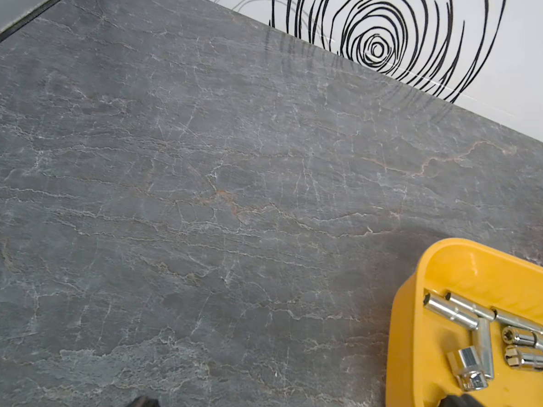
**Camera-to-pixel 144,29 range? No need to be exact.**
41 centimetres

**Pixel 181,151 or pixel 309,388, which one's closer?**
Pixel 309,388

**Distance from camera to pixel 470,345: does it exceed 17 centimetres? Reply YES or NO.**
YES

**Judge whether pixel 530,184 lies more than 29 centimetres away from the camera. Reply YES or NO.**
YES

**Give the depth of pixel 394,174 relative to the camera. No need to be exact.**
35 centimetres

**If I drew a straight line from pixel 181,151 to pixel 530,184, how long would it be? No need to be exact.**
44 centimetres

